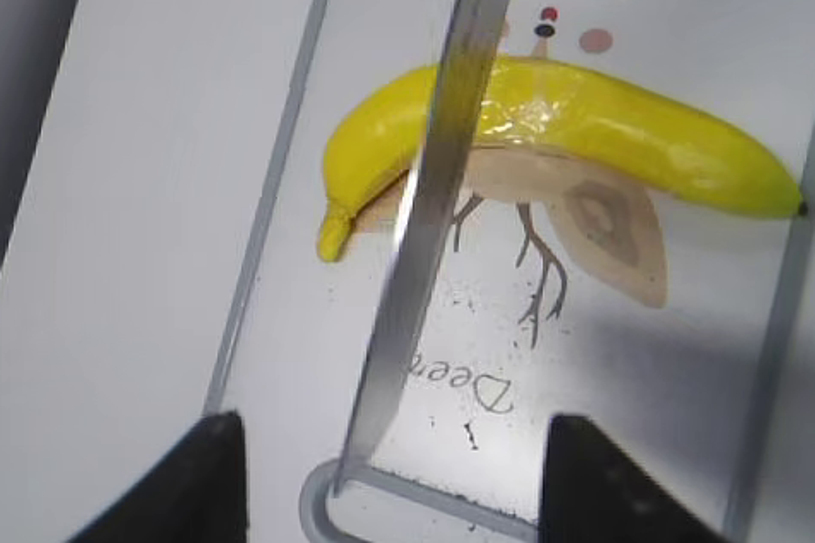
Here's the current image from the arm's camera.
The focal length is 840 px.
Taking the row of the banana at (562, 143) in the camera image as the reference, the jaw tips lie below it.
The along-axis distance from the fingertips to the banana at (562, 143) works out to 0.202 metres.
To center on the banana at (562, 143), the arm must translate right.
